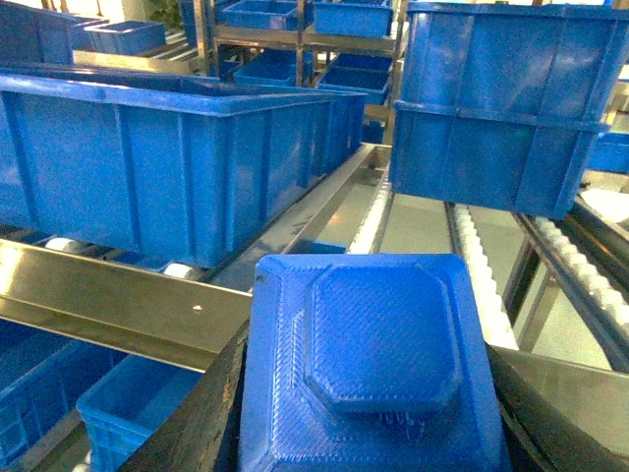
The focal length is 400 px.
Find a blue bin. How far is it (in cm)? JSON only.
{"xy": [368, 376], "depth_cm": 6.4}
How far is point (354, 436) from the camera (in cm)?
6.2
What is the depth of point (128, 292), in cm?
37.2
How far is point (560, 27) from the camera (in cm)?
60.7
